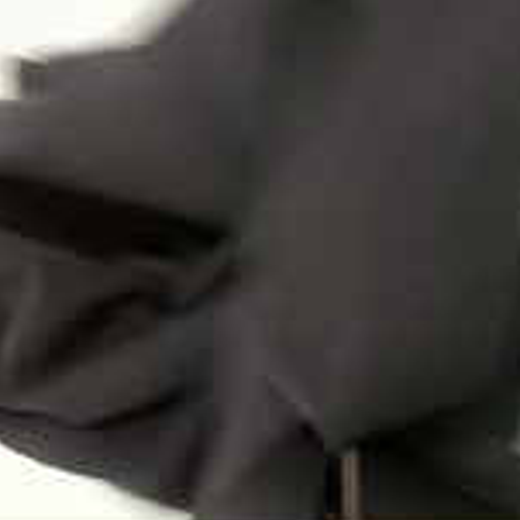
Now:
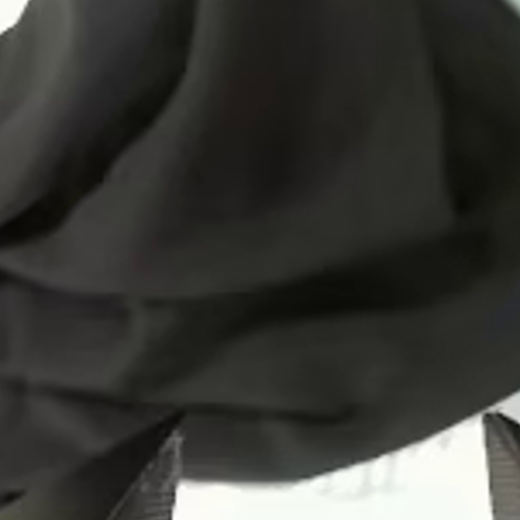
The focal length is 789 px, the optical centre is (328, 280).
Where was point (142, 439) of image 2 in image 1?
on the gripper
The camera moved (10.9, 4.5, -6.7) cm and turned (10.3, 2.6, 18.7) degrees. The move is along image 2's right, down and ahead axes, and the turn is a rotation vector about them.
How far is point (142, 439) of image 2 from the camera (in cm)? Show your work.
In image 1: it moves with the camera, so can't triangulate
Depth by eye ≈ 17.2 cm
